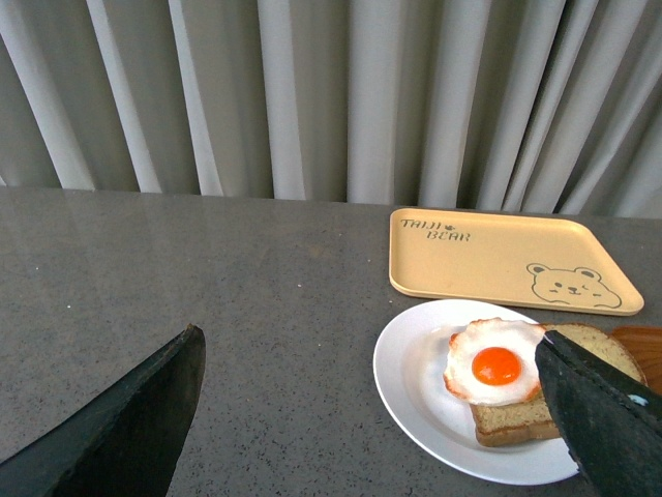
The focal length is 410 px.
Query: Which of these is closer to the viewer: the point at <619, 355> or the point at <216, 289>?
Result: The point at <619, 355>.
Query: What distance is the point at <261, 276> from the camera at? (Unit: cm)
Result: Approximately 54.3 centimetres.
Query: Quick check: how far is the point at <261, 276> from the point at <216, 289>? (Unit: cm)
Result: ~5.9 centimetres
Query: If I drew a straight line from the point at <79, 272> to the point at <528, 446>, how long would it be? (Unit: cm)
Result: approx 56.1 centimetres
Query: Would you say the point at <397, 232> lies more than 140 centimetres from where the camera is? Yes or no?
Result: no
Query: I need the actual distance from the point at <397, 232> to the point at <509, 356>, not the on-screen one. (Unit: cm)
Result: approx 30.6 centimetres
